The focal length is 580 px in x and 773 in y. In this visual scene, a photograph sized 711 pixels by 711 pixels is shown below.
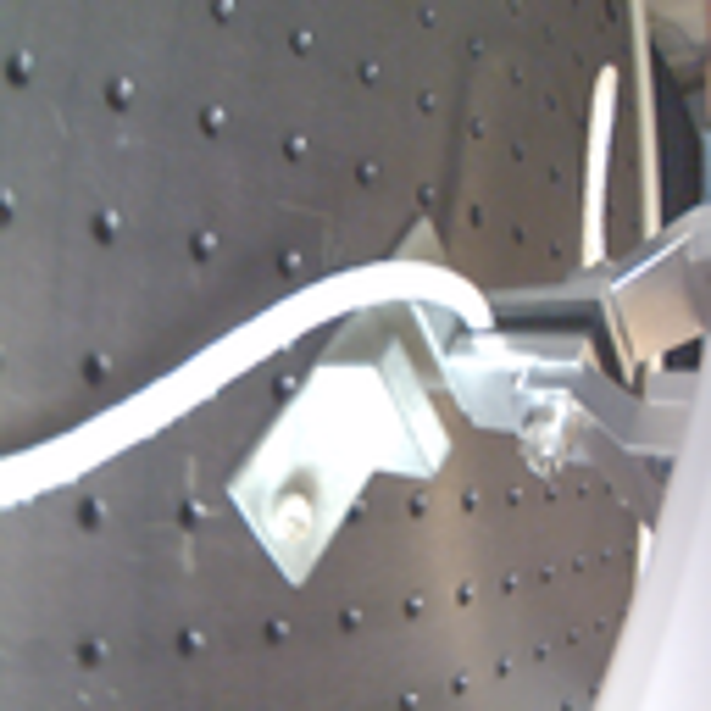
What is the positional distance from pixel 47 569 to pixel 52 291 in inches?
1.82

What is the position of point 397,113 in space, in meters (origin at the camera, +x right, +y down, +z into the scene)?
(0.015, -0.057, 0.178)

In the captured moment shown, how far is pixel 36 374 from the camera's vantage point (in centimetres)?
11.5

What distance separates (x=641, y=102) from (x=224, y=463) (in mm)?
298

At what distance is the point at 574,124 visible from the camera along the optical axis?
9.55 inches

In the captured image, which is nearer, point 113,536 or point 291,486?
point 113,536

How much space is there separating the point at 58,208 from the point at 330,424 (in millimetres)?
81

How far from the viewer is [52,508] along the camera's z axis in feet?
0.382

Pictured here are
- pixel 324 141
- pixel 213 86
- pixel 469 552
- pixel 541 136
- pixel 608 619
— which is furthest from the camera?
pixel 608 619

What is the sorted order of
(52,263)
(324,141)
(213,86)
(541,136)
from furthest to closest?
1. (541,136)
2. (324,141)
3. (213,86)
4. (52,263)

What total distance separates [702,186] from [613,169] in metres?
0.604

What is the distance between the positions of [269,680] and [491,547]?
9.1cm

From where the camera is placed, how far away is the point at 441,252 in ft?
0.600

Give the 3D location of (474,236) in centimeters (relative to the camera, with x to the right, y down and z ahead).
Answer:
(4.3, -3.1, 19.8)

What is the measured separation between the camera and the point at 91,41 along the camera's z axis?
123mm

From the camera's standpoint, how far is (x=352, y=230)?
16.7 centimetres

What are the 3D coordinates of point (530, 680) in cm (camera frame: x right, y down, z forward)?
(7.3, 9.9, 21.5)

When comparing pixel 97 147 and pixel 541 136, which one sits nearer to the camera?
pixel 97 147

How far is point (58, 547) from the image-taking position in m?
0.117

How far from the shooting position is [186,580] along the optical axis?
135 mm

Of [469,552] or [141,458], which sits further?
[469,552]

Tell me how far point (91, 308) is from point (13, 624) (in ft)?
0.185

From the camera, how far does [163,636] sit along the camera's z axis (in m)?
0.130
